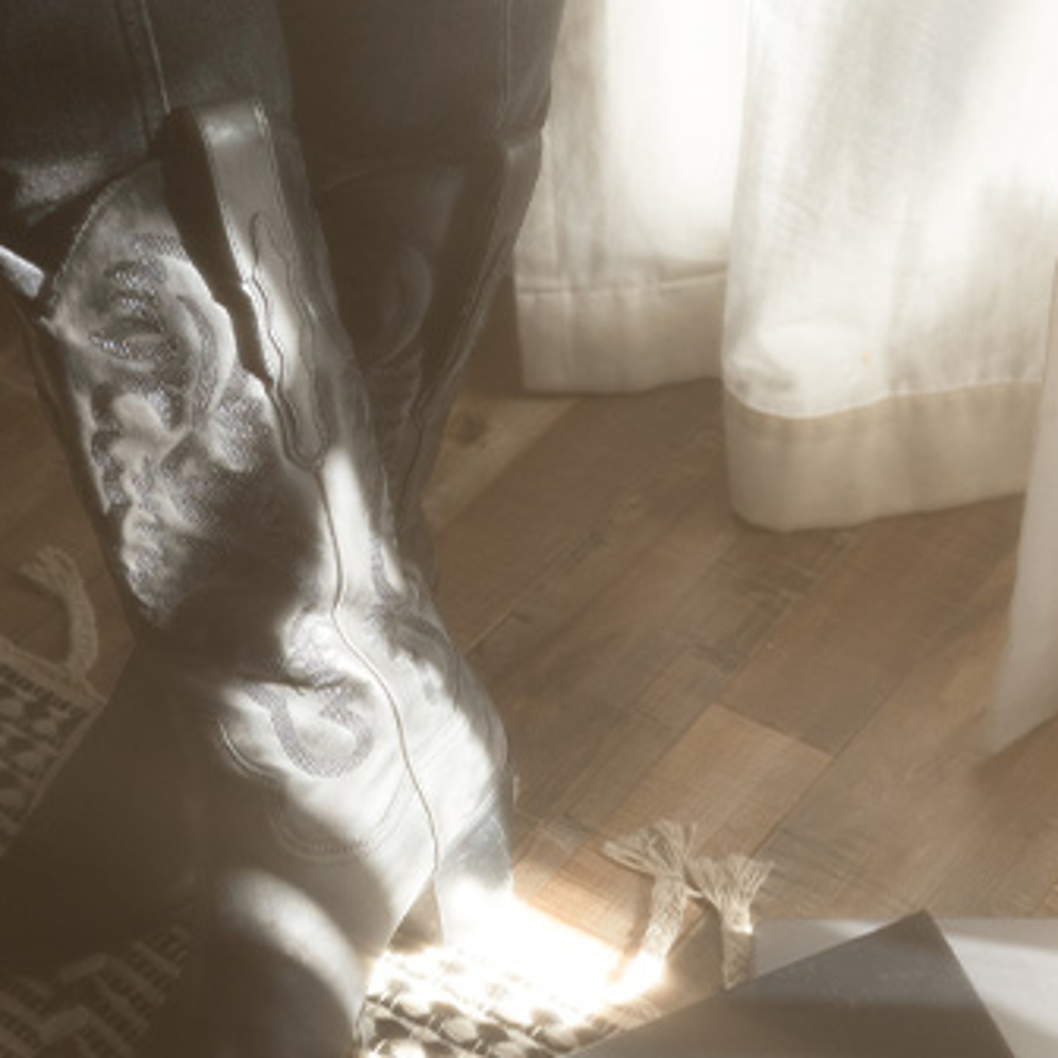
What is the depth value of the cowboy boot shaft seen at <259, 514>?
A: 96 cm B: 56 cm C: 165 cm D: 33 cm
A

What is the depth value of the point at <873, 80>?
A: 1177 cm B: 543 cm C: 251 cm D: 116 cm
D

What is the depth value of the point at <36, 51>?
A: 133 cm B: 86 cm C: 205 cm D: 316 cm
B

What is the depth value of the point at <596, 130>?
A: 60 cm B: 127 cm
B

